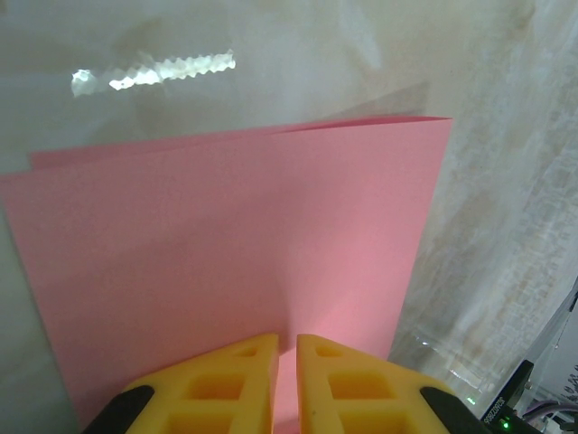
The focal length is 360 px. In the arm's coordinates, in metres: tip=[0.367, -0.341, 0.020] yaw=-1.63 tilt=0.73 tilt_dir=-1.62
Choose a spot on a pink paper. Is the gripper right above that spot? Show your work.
Pink paper: at (163, 258)
Spot straight below the gripper: (284, 348)
Gap right in the image ≈ -0.027 m
Gap up in the image ≈ 0.039 m
Image right, in the arm's axes = (cos(yaw), sin(yaw)) = (cos(-1.63), sin(-1.63)) = (-0.059, -0.998)
Image up, in the arm's axes = (-sin(yaw), cos(yaw)) = (0.998, -0.059)
Move = gap right × image right + gap up × image up = -0.027 × (-0.059, -0.998) + 0.039 × (0.998, -0.059) = (0.041, 0.025) m
Goal = tip + move = (0.367, -0.341) + (0.041, 0.025) = (0.408, -0.316) m
Length of the move = √(0.041² + 0.025²) = 0.048 m
Lined up (within 0.02 m)? 0.048 ≥ 0.02, so no
